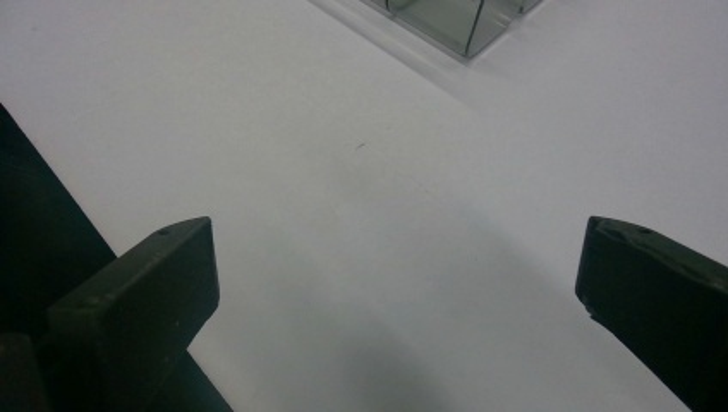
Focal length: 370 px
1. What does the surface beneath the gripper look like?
It is a plain, pale white or greyish surface with a few tiny marks.
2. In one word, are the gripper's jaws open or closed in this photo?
Open
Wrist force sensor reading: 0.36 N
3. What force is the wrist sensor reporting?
The wrist sensor is reporting a force of 0.36 N.
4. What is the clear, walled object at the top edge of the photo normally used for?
Holding or sorting small items
5. The spot at pixel column 510, row 260 closer than the box at pixel column 459, row 23?
yep
